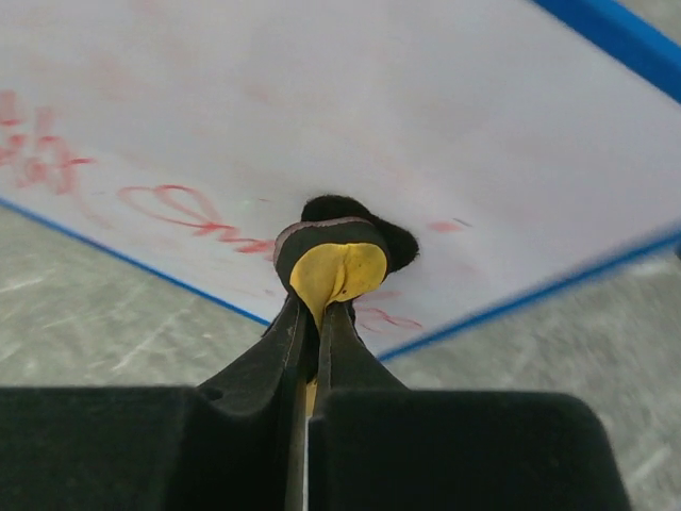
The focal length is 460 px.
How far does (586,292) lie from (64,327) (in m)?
0.298

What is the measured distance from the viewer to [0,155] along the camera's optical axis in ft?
0.601

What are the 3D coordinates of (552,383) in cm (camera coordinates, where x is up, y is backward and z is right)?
(-8.0, -28.8, 13.2)

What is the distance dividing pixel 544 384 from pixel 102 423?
11.84 inches

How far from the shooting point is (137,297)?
243mm

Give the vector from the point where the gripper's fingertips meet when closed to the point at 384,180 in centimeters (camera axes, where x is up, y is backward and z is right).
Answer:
(3.7, 3.1, 1.8)

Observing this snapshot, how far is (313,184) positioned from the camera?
12.9 centimetres

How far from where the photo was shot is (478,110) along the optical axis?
9.3 cm

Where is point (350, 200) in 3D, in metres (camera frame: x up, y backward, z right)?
(0.015, -0.130, 0.003)

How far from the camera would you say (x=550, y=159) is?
0.319 feet

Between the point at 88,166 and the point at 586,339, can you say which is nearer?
the point at 88,166

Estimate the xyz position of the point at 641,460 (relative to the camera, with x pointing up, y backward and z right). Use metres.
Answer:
(-0.137, -0.308, 0.201)

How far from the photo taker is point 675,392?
0.302 m

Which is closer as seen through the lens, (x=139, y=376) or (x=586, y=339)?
(x=139, y=376)

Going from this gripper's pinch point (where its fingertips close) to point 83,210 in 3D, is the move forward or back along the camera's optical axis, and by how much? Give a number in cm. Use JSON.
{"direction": "forward", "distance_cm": 5.2}

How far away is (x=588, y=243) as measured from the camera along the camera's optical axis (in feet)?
0.370

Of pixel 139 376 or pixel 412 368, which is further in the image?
pixel 412 368

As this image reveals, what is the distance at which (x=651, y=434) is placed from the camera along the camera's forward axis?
0.305 metres

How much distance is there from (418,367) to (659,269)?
162mm

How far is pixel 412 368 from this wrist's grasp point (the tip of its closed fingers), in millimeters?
141

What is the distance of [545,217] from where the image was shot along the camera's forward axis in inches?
4.36

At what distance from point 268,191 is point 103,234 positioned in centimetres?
12.1

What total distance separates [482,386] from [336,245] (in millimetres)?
201

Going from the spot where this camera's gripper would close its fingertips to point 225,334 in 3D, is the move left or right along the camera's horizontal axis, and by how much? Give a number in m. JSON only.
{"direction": "left", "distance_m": 0.056}

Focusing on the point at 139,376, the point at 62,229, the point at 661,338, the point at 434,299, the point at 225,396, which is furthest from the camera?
the point at 661,338

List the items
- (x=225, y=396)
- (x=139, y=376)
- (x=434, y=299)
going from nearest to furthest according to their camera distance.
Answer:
1. (x=225, y=396)
2. (x=434, y=299)
3. (x=139, y=376)

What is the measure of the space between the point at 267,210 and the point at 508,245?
0.073 metres
